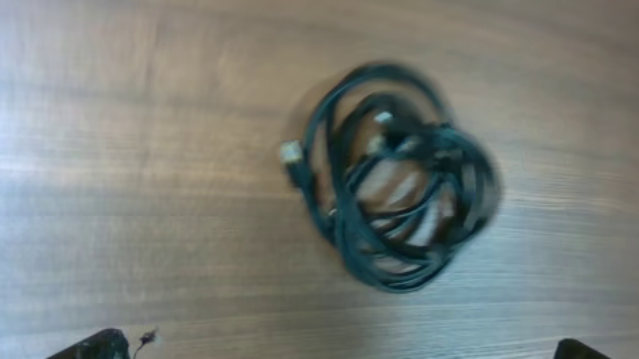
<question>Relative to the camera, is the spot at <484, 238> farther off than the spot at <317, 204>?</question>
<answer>yes</answer>
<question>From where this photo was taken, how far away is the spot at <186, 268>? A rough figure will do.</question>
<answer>about 28 cm</answer>
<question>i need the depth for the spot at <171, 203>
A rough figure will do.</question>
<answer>about 27 cm</answer>
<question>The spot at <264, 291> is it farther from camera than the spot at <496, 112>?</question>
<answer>no</answer>
